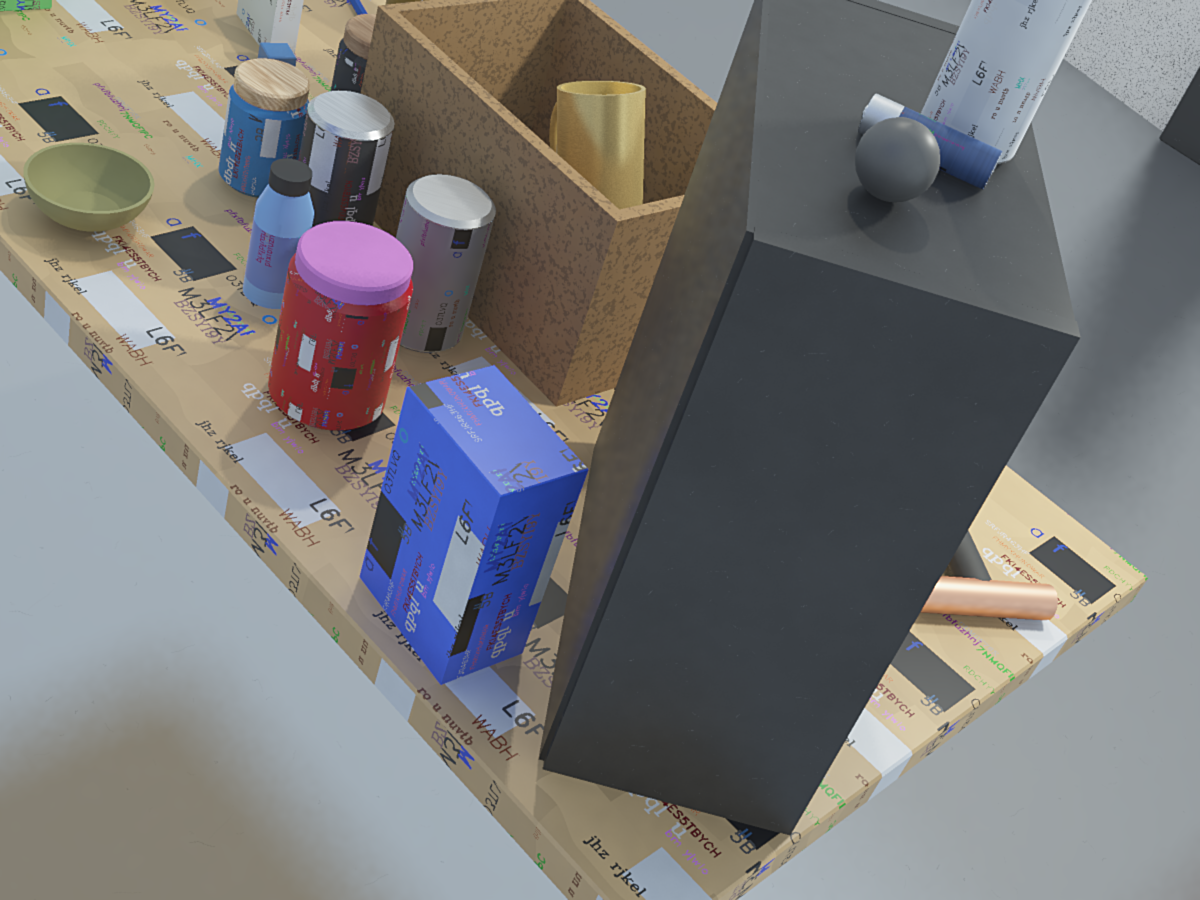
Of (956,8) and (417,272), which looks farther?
(956,8)

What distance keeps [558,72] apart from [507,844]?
2.624ft

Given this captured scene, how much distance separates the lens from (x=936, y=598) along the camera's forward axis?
1128 millimetres

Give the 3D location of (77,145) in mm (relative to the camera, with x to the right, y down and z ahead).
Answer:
(-403, -235, 1235)

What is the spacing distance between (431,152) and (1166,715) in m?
1.37

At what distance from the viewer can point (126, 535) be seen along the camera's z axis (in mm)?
1859

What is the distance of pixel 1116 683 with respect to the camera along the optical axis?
213.7 cm

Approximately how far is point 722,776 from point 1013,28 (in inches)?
17.49

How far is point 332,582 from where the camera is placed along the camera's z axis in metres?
1.01

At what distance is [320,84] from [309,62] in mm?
39

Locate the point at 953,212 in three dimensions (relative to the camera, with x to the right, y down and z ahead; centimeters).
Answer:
(17.2, -11.6, 77.8)

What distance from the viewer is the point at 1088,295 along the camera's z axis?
115.06 inches

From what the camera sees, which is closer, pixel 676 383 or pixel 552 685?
pixel 676 383

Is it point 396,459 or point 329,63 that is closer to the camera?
point 396,459

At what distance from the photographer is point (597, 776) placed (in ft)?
3.10

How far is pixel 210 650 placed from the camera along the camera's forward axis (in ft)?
5.80

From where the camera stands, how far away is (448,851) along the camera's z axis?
1655 millimetres
